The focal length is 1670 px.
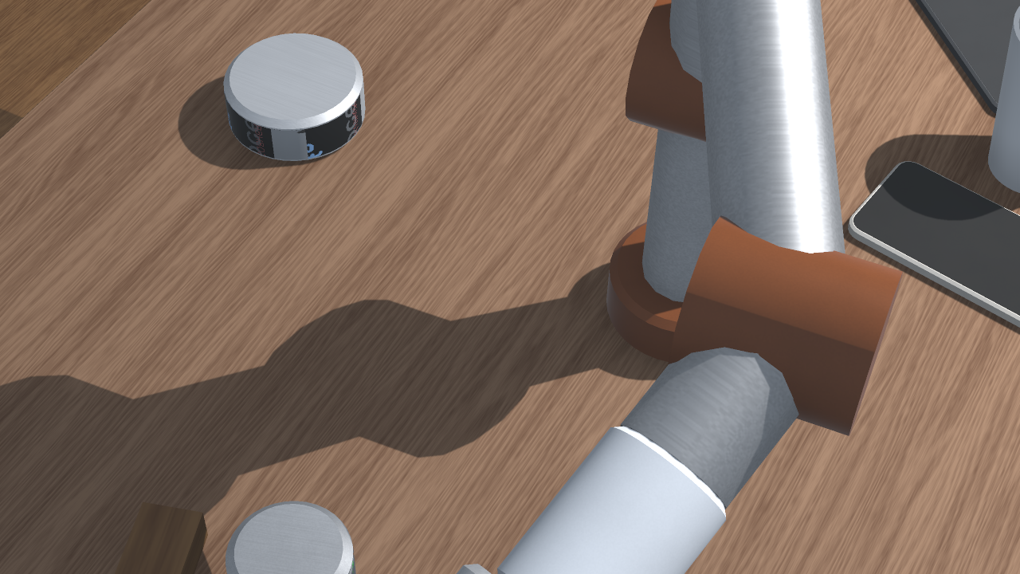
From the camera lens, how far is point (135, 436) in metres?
0.89

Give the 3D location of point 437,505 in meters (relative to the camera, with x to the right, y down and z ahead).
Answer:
(-0.037, 0.113, 0.866)

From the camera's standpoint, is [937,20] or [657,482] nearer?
[657,482]

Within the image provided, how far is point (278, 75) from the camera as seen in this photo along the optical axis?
1.02 m

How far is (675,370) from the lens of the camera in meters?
0.62

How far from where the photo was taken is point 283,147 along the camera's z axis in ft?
3.31

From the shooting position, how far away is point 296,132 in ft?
3.28

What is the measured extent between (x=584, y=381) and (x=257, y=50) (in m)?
0.30

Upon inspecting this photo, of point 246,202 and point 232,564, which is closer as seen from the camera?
point 232,564

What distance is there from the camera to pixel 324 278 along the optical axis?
96.3 centimetres

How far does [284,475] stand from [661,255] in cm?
23.0

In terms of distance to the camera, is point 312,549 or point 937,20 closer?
point 312,549

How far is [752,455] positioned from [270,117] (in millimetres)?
478

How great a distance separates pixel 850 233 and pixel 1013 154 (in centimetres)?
10.9

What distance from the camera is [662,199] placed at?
2.836 ft

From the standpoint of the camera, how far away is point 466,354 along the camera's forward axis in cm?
93.0

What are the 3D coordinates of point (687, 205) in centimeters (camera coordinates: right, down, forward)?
(9.0, -4.2, 85.3)
